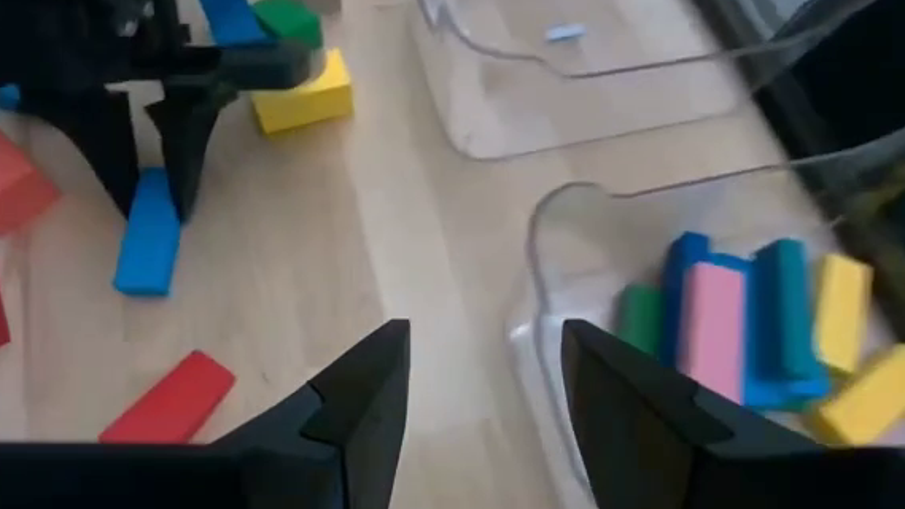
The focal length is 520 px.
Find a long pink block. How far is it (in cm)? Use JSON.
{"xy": [711, 352], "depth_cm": 24.5}
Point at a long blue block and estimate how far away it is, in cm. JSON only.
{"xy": [691, 248], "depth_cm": 27.9}
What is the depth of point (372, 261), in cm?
30.5
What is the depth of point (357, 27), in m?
0.373
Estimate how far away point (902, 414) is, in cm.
27.8
